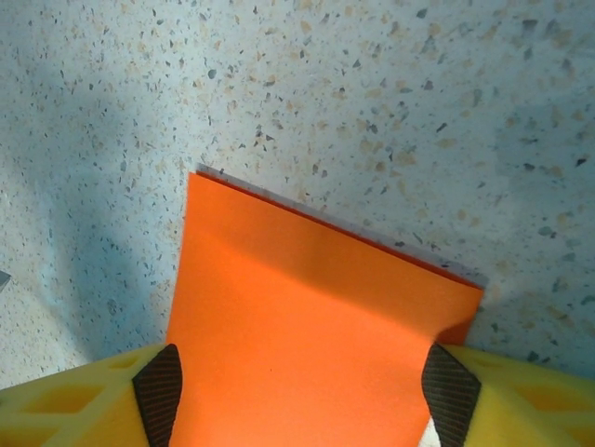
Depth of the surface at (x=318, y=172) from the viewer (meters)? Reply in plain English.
The estimated depth of the surface at (x=318, y=172) from the camera is 0.103 m.

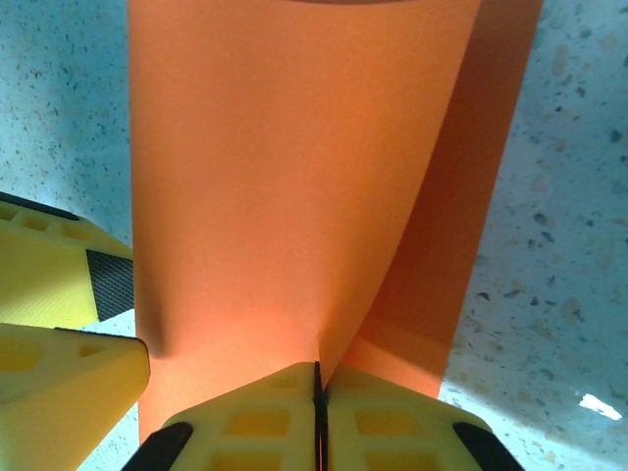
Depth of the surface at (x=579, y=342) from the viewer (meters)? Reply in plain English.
The estimated depth of the surface at (x=579, y=342) from the camera is 0.076 m.

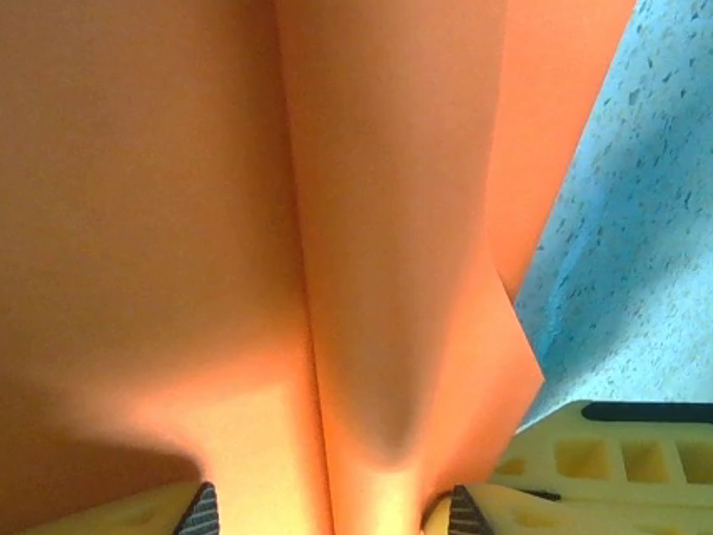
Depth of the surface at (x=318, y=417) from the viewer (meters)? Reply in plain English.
The estimated depth of the surface at (x=318, y=417) from the camera is 0.103 m.

